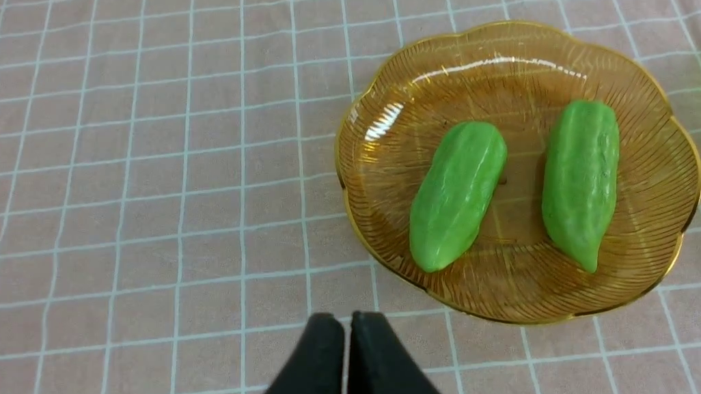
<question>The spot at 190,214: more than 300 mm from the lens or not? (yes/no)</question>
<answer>Yes</answer>
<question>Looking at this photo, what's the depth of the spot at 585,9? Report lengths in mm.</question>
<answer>Approximately 553 mm</answer>
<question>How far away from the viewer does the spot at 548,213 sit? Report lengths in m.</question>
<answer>Approximately 0.427 m</answer>
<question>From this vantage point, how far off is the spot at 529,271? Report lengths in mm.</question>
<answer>Approximately 435 mm</answer>
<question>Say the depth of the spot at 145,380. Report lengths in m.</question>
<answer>Approximately 0.418 m</answer>
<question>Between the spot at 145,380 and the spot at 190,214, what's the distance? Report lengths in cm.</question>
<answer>Approximately 12.8 cm</answer>
